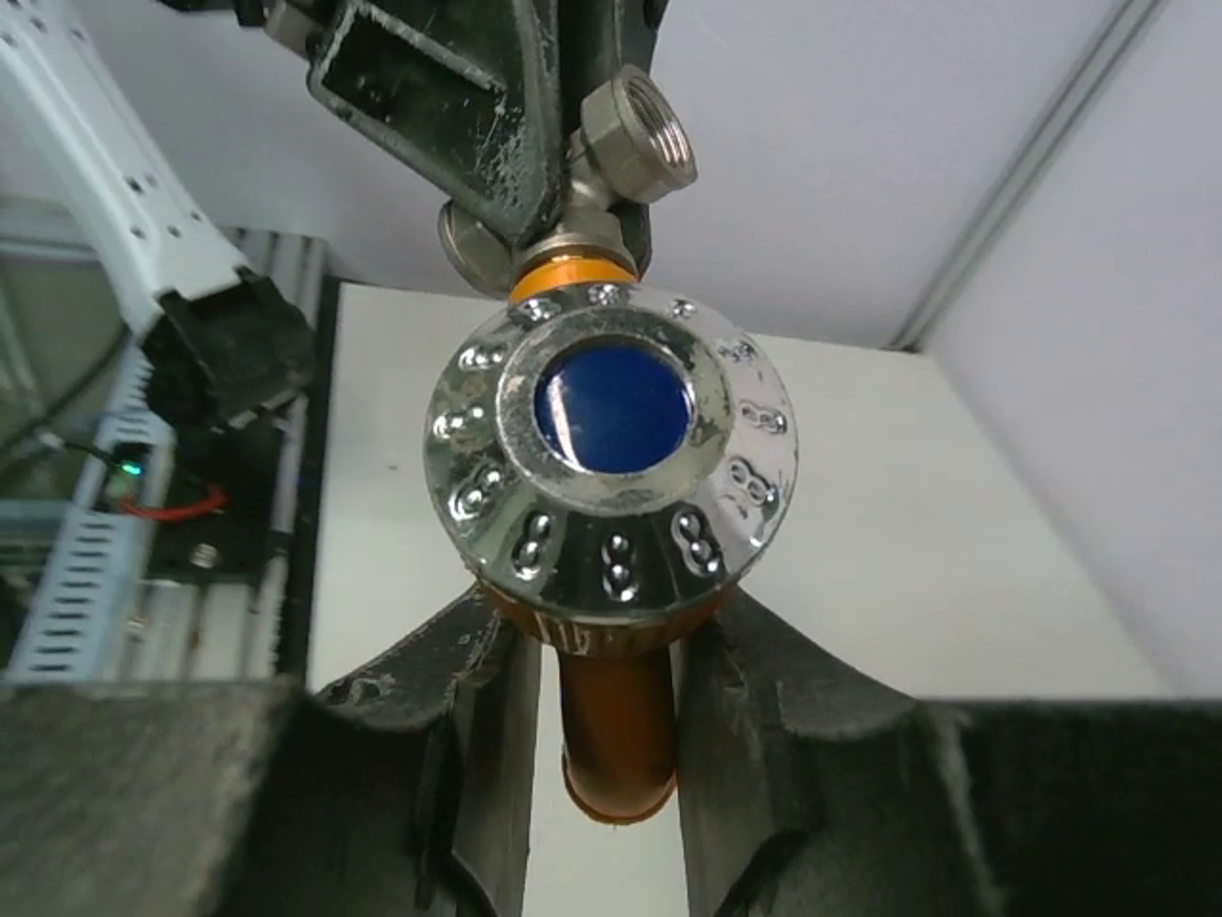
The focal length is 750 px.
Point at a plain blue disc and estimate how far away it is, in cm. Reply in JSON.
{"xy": [611, 405], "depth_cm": 8.1}
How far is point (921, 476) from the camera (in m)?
0.756
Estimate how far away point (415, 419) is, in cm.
61.7
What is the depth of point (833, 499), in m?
0.693
